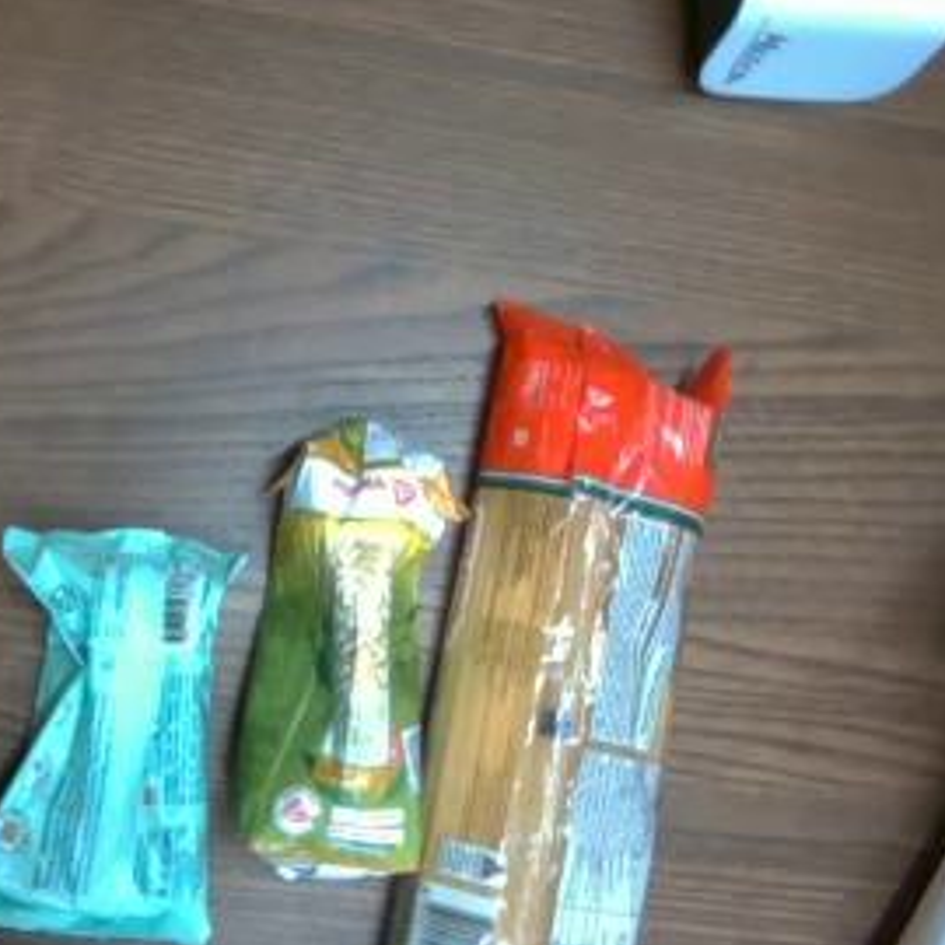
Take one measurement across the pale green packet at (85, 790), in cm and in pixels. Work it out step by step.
Actual span ≈ 12.0 cm
Endpoints: (72, 931), (110, 533)
Span in the image = √((110 - 72)² + (931 - 533)²) = 400 px
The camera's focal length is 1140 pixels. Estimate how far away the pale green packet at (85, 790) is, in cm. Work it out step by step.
Distance = focal length × actual span / span in the image = 1140 × 12.0 / 400 = 34.2 cm
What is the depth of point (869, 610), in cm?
43.3
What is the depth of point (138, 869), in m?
0.342
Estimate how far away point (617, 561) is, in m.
0.373
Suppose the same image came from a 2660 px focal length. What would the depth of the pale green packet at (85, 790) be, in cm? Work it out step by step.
Distance = focal length × actual span / span in the image = 2660 × 12.0 / 400 = 79.8 cm
